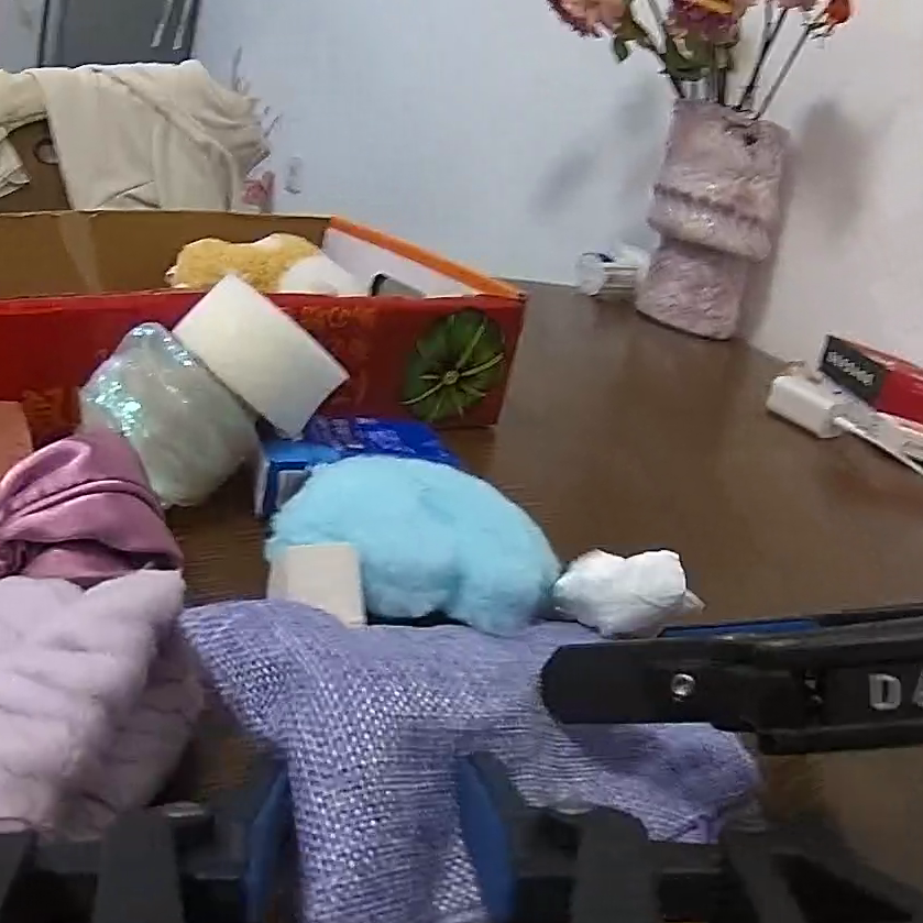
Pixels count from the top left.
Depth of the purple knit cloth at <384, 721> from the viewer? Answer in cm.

Depth: 15.3 cm.

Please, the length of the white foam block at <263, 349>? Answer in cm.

Approximately 5.7 cm.

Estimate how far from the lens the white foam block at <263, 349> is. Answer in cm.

That's 26.9 cm.

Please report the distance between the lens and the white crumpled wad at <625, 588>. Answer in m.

Depth: 0.225 m.

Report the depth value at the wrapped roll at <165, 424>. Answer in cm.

It's roughly 26.3 cm from the lens.

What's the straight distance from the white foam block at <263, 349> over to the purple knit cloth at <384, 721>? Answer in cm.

My estimate is 16.0 cm.

